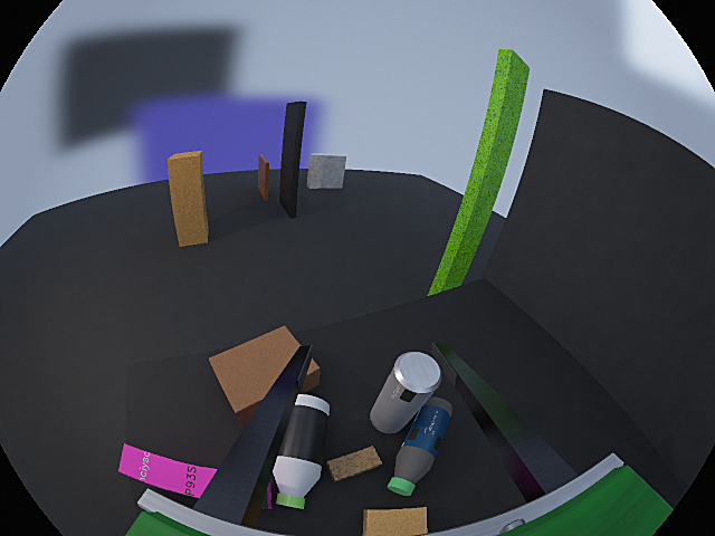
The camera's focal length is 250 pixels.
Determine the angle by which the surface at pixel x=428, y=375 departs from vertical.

90°

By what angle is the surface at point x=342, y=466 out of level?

0°

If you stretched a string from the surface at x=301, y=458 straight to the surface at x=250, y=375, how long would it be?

13 centimetres

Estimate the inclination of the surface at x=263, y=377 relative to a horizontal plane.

0°

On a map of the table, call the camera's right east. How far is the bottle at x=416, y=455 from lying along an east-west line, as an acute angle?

60°

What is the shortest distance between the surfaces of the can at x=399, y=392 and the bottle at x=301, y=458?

6 centimetres

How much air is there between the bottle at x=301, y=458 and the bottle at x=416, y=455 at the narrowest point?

8 centimetres

